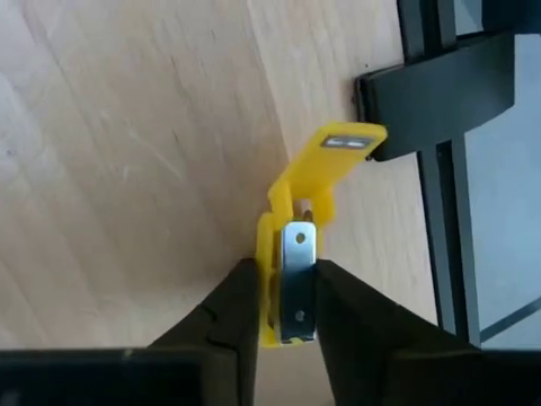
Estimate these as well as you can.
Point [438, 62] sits 3.9 inches from the camera.
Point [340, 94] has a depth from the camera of 3.8 inches.
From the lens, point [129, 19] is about 2.9 inches away.
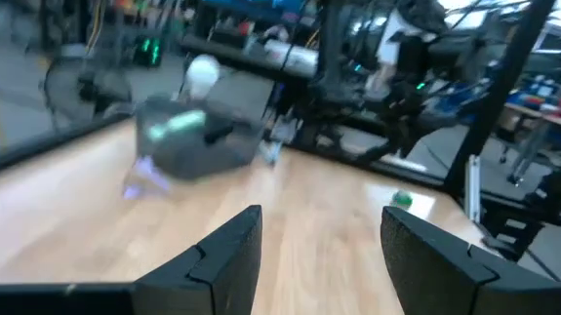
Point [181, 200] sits 16.9 inches from the camera.
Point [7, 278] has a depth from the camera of 10.3 inches.
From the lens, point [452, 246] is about 2.8 inches away.
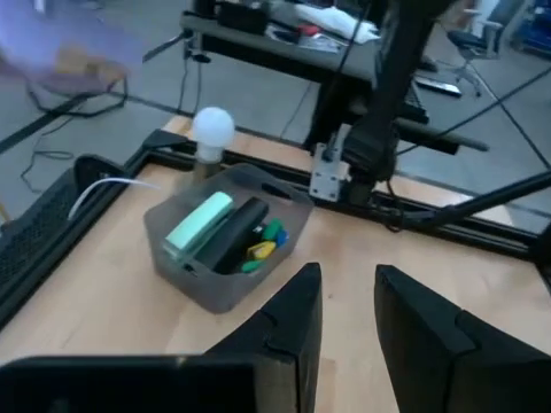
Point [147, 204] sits 22.8 inches from the camera.
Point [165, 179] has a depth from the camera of 24.8 inches.
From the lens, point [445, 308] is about 2.9 inches away.
